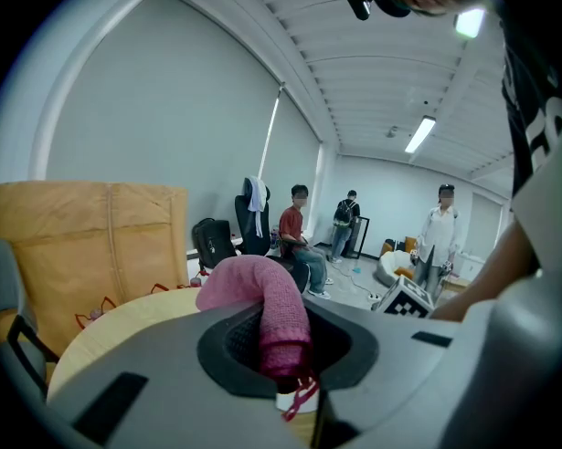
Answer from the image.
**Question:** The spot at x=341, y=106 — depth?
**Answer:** ~1.87 metres

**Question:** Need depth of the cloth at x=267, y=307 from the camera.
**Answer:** ~0.07 metres

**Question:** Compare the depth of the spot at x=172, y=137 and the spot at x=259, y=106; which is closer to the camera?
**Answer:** The spot at x=172, y=137

